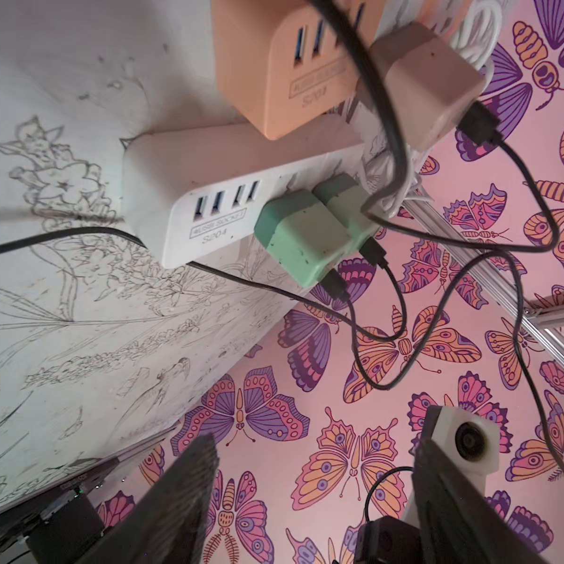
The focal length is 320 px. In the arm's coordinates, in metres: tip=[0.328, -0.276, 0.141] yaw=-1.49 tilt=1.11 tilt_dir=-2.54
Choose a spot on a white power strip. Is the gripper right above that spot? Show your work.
White power strip: pixel (183, 196)
Spot straight below the gripper: (68, 165)
Error right in the image: about 0.022 m
Error up in the image: about -0.011 m
Image right, in the arm's axes = (cos(yaw), sin(yaw)) = (cos(-1.49), sin(-1.49)) = (0.081, -0.997)
Image up, in the arm's axes = (-sin(yaw), cos(yaw)) = (0.997, 0.081)
Move = error right * image right + error up * image up = 0.022 * (0.081, -0.997) + (-0.011) * (0.997, 0.081) = (-0.009, -0.023) m
New position = tip + move = (0.328, -0.276) + (-0.009, -0.023) = (0.319, -0.299) m
Distance to move = sqrt((-0.009)^2 + (-0.023)^2) = 0.025 m
Lined up (within 0.02 m)? 0.025 >= 0.02, so no
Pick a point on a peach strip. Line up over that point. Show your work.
Peach strip: pixel (271, 74)
Spot straight below the gripper: (68, 165)
Error right in the image: about 0.072 m
Error up in the image: about 0.009 m
Image right, in the arm's axes = (cos(yaw), sin(yaw)) = (cos(-1.49), sin(-1.49)) = (0.081, -0.997)
Image up, in the arm's axes = (-sin(yaw), cos(yaw)) = (0.997, 0.081)
Move = error right * image right + error up * image up = 0.072 * (0.081, -0.997) + 0.009 * (0.997, 0.081) = (0.015, -0.071) m
New position = tip + move = (0.328, -0.276) + (0.015, -0.071) = (0.343, -0.347) m
Distance to move = sqrt(0.015^2 + (-0.071)^2) = 0.073 m
Lined up to begin with (within 0.02 m)? 0.073 >= 0.02, so no
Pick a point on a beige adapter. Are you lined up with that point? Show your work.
Beige adapter: pixel (422, 83)
Spot straight below the gripper: (68, 165)
Error right in the image: about 0.128 m
Error up in the image: about -0.014 m, after correcting for the viewing angle (in raw pixels, the point is above the landing spot)
Image right, in the arm's axes = (cos(yaw), sin(yaw)) = (cos(-1.49), sin(-1.49)) = (0.081, -0.997)
Image up, in the arm's axes = (-sin(yaw), cos(yaw)) = (0.997, 0.081)
Move = error right * image right + error up * image up = 0.128 * (0.081, -0.997) + (-0.014) * (0.997, 0.081) = (-0.004, -0.129) m
New position = tip + move = (0.328, -0.276) + (-0.004, -0.129) = (0.324, -0.405) m
Distance to move = sqrt((-0.004)^2 + (-0.129)^2) = 0.129 m
Lined up (within 0.02 m)? 0.129 >= 0.02, so no
